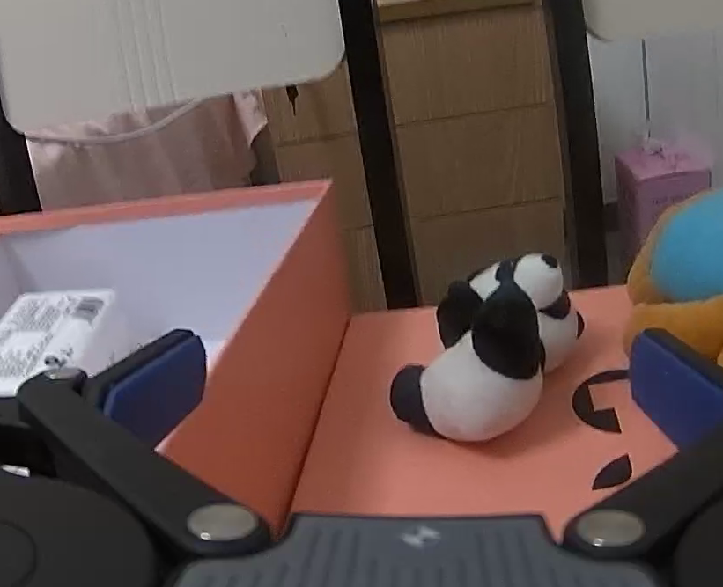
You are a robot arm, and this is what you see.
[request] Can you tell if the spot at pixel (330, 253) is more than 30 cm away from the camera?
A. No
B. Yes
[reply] B
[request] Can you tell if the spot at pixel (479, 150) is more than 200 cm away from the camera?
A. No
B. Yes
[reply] A
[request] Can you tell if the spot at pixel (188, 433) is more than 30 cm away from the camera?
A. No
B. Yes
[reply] A
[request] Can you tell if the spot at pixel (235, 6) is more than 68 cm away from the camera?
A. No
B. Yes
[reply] A
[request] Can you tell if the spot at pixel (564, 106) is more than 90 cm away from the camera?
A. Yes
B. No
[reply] B
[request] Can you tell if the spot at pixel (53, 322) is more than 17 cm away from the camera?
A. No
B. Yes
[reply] B
